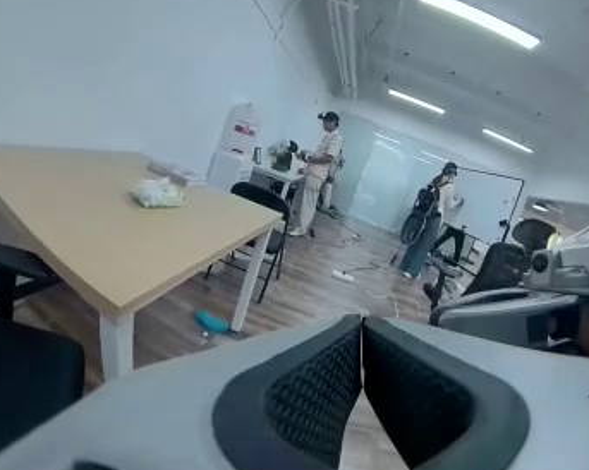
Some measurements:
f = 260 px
[request] Which one is farther, camera-wise: the spot at pixel (447, 57) or the spot at pixel (582, 47)?
[reply] The spot at pixel (447, 57)
[request] Is the spot at pixel (495, 143) out past 900 centimetres from the camera? True or false?
[reply] False
[request] In terms of distance from the camera, by what margin does the spot at pixel (349, 160) exceed the spot at pixel (316, 242)? Round it. Write numbers in words.
[reply] One hundred thirty centimetres
[request] depth from camera for the spot at pixel (304, 93)
Round it. Write numbers in words.
[reply] Three hundred seventy-two centimetres
[request] The spot at pixel (311, 36) is less than 700 centimetres from camera, true? True or false?
[reply] True
[request] The spot at pixel (447, 57) from the spot at pixel (304, 93), distance? Round it. Write numbers in words.
[reply] Two hundred seventy-four centimetres
